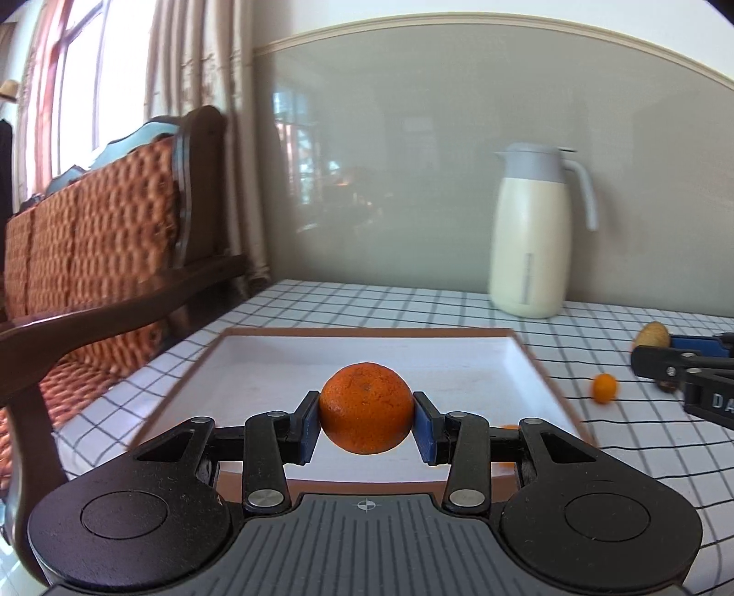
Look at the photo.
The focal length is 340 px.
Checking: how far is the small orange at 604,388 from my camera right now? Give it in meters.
0.28 meters
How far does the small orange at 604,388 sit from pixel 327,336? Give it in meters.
0.30 meters
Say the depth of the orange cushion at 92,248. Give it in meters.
0.66 meters
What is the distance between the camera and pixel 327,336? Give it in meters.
0.37 meters
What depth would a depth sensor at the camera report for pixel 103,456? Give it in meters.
0.23 meters
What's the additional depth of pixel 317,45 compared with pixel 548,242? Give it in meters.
0.10 meters
